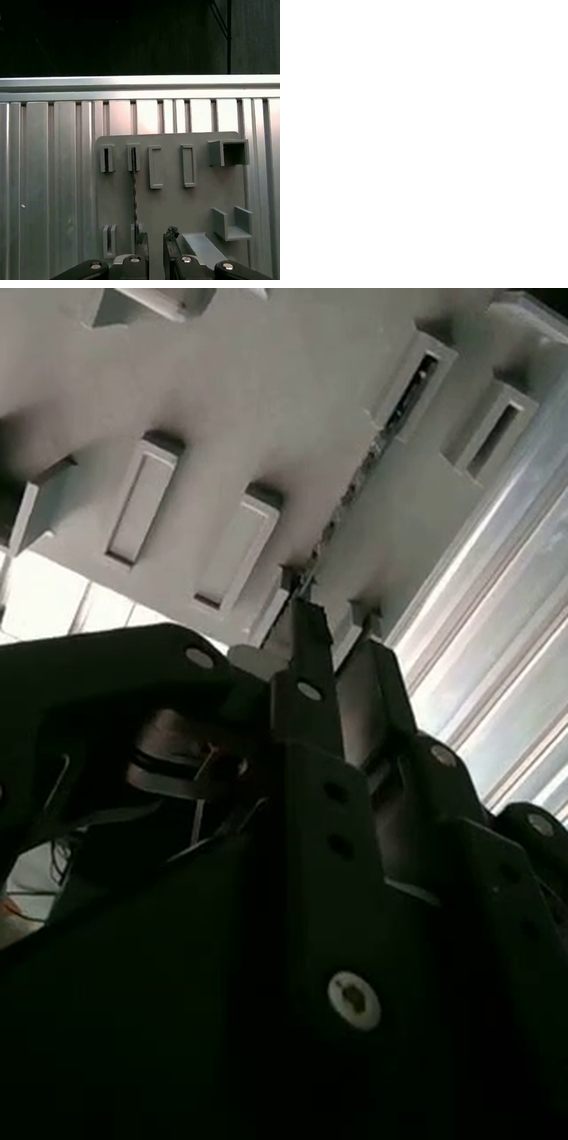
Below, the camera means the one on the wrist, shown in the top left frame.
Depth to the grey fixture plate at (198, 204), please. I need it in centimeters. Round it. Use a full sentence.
Measured from the camera, the grey fixture plate at (198, 204) is 33 centimeters away.
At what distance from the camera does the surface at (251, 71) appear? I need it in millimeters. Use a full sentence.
The camera is separated from the surface at (251, 71) by 1192 millimeters.
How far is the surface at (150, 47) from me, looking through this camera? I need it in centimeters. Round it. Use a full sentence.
The surface at (150, 47) lies at roughly 118 centimeters from the camera.
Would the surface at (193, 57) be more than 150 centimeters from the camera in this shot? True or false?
false
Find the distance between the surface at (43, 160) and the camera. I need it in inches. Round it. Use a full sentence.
Measured from the camera, the surface at (43, 160) is 13 inches away.
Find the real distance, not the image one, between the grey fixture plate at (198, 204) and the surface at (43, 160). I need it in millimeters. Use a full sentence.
The distance of the grey fixture plate at (198, 204) from the surface at (43, 160) is about 227 millimeters.
